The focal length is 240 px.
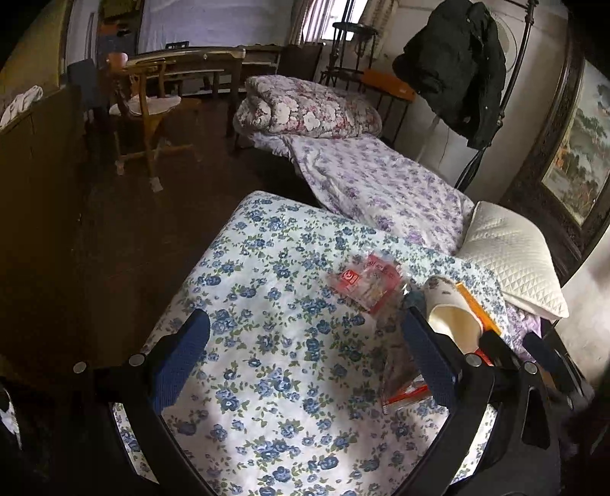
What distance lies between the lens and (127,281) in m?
0.715

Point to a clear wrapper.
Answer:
[404,378]

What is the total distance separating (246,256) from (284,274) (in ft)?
0.164

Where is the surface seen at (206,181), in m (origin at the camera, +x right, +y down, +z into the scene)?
(-0.562, -0.354, 1.212)

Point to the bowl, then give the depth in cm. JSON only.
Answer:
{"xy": [454, 317], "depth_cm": 18.6}

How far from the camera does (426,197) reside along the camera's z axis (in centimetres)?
93.0

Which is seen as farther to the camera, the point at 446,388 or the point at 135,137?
the point at 135,137

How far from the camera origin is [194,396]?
0.155m

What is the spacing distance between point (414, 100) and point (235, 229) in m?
1.617

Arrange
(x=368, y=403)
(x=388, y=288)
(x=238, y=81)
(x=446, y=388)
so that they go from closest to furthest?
(x=446, y=388) < (x=368, y=403) < (x=388, y=288) < (x=238, y=81)

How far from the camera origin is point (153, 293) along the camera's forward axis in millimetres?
721

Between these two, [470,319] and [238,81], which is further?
[238,81]

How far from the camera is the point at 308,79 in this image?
226.4 cm

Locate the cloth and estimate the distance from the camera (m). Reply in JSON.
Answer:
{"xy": [267, 343], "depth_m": 0.207}

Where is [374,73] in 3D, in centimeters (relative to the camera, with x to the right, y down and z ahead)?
(47.0, -115.4, 123.3)

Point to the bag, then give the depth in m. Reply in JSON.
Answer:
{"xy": [366, 282], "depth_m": 0.246}

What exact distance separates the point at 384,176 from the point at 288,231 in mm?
844

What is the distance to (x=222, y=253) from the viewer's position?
0.267 m

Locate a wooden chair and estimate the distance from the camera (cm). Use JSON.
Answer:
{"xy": [141, 115], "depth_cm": 77.4}

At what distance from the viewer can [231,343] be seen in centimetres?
19.8

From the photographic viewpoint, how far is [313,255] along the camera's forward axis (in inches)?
11.71

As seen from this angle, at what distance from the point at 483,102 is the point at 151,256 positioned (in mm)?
1565
